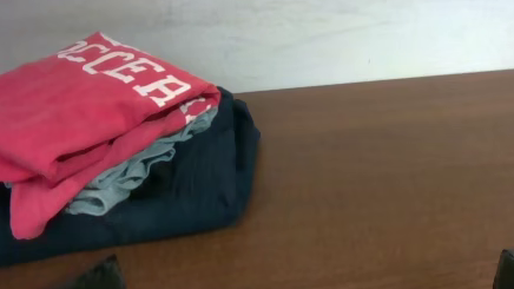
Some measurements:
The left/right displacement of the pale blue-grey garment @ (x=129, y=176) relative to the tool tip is 16.1 cm to the left.
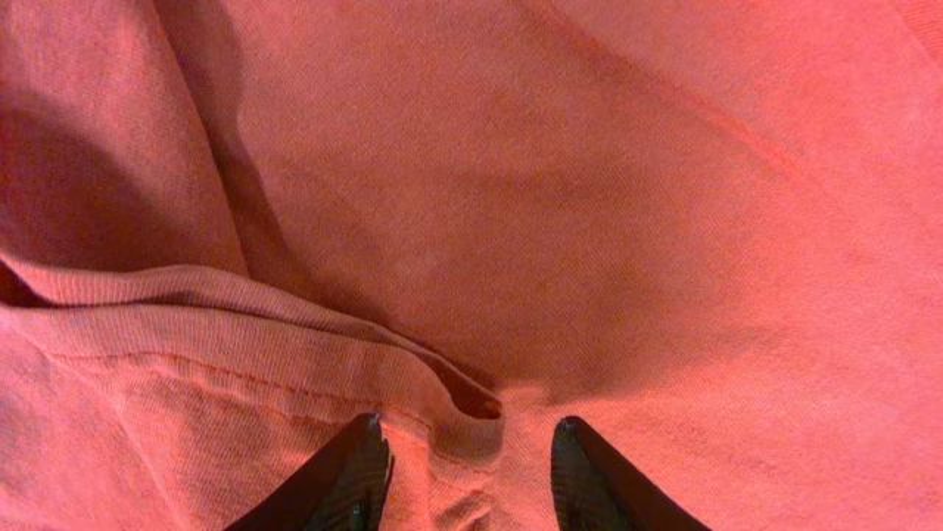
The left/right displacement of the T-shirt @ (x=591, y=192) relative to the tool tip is 2.8 cm to the right.
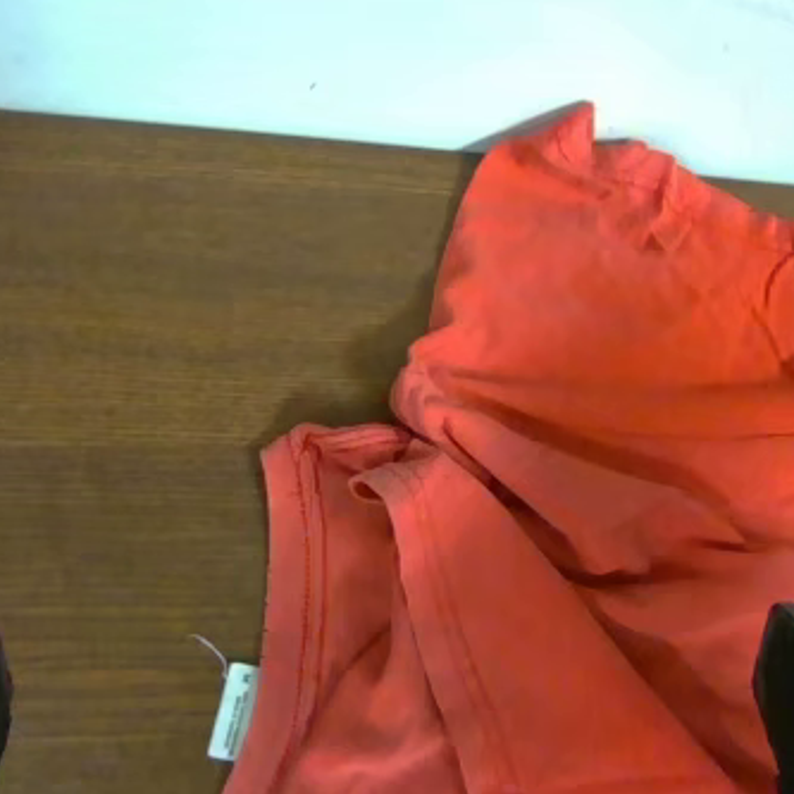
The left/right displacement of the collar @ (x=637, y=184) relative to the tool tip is 11.7 cm to the right.
